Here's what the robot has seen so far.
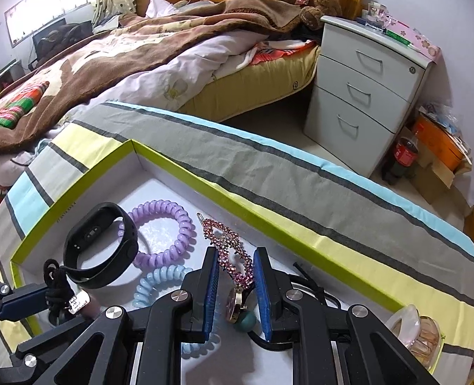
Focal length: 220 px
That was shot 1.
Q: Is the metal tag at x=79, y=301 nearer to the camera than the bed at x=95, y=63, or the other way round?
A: metal tag
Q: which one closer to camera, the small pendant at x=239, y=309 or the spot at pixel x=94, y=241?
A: small pendant at x=239, y=309
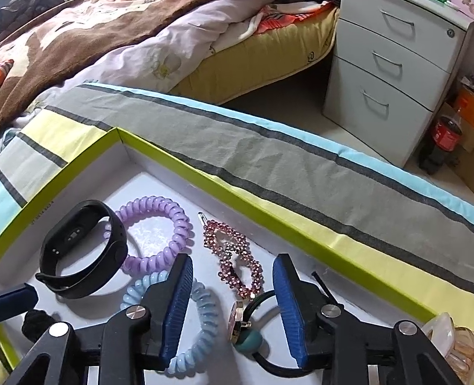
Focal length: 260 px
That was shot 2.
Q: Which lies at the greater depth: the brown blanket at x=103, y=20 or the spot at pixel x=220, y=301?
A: brown blanket at x=103, y=20
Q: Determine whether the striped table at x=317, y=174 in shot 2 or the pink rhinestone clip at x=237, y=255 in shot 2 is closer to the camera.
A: pink rhinestone clip
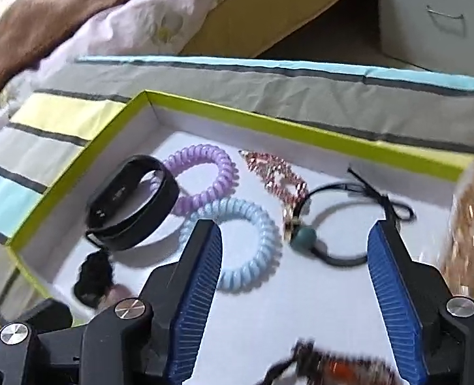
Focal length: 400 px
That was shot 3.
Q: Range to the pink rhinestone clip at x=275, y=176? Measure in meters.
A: 0.240
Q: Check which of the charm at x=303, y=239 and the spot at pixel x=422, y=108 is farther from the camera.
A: spot at pixel x=422, y=108
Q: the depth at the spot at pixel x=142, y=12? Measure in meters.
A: 0.568
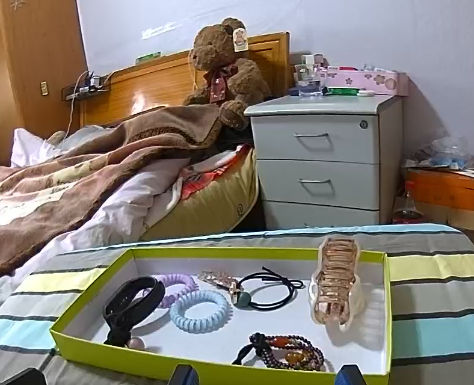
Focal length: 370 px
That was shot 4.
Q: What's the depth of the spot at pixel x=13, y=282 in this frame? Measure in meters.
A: 0.585
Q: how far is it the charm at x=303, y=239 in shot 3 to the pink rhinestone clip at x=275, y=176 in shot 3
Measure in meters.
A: 0.052
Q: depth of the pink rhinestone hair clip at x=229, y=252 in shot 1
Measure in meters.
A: 0.132
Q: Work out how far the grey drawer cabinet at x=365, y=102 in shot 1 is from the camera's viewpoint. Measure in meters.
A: 0.627
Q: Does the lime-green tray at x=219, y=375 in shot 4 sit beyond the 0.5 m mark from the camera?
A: No.
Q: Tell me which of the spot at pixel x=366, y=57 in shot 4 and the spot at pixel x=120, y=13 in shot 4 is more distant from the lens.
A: spot at pixel x=120, y=13 in shot 4
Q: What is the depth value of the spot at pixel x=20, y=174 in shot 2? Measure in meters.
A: 0.194
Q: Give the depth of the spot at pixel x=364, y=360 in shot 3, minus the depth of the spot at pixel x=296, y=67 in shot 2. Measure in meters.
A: -0.573
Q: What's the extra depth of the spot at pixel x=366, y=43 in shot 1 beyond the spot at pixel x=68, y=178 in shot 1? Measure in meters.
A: 0.306
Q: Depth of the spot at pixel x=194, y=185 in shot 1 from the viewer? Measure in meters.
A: 0.137
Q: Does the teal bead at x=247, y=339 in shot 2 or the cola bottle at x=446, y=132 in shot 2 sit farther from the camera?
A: cola bottle
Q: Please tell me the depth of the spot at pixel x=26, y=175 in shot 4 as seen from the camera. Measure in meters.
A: 1.450
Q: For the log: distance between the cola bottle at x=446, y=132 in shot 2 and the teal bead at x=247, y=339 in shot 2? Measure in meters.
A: 0.899
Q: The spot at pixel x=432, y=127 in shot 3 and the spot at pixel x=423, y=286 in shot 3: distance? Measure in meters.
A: 0.180
